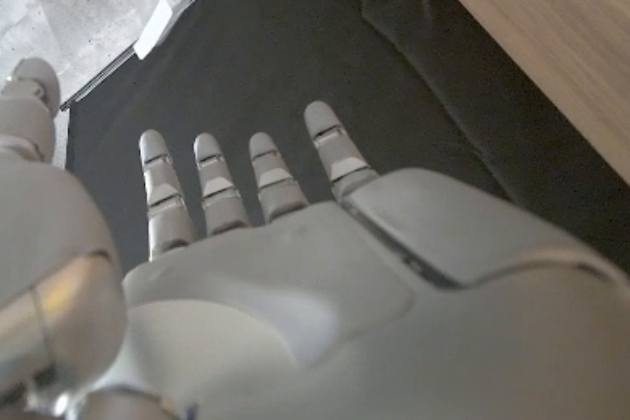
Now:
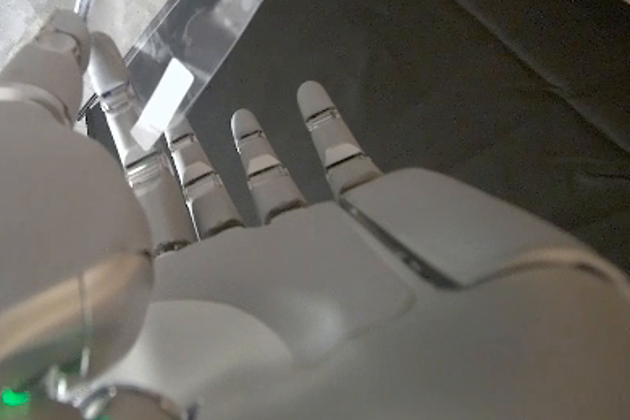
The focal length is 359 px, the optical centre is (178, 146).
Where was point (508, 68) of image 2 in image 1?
[443, 127]
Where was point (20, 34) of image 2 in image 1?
[19, 17]
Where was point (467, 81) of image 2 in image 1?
[409, 133]
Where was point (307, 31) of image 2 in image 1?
[284, 65]
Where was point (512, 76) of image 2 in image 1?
[446, 135]
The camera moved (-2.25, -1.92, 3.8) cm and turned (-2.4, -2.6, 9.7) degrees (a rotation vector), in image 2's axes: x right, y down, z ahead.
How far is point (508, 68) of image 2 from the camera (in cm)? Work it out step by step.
Same point in image 1: (443, 127)
Lens distortion: small
With the camera's turn undone = (443, 127) rotated by (2.4, 2.6, -9.7) degrees = (462, 63)
Disparity in x = 462 - 508 = -46 px
Pixels from centre = 462 - 178 = 284 px
Depth = (focal length · move right - pixels from centre · move ahead) / disparity = (359 · (-2.25) - 284 · 3.8) / (-46) = (-807.75 - 1079.2) / (-46) = -1886.95 / (-46) = 41.0 cm
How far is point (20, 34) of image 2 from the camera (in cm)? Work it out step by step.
Same point in image 1: (19, 17)
Lens distortion: small, but non-square pixels can throw off triangulation
Estimated depth ≈ 97.9 cm
